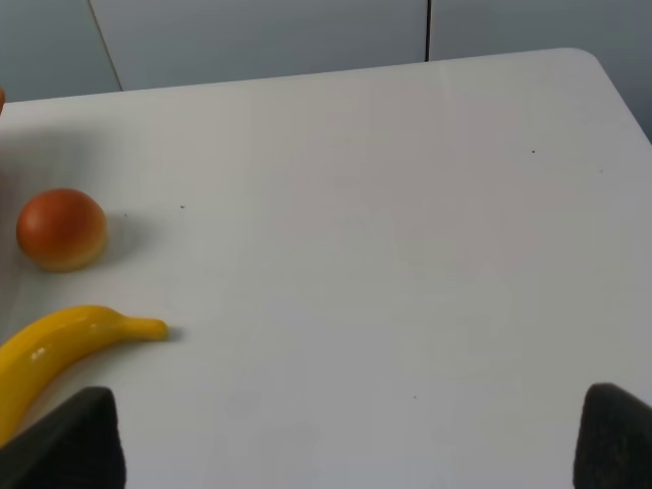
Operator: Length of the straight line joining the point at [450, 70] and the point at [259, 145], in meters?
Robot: About 0.206 m
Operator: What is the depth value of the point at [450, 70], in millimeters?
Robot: About 609 mm
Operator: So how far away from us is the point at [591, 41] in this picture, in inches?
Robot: About 28.9 in
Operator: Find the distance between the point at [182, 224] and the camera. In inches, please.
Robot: About 19.3 in
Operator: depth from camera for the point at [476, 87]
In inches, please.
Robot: About 23.2 in
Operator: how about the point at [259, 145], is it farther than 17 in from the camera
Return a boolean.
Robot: True
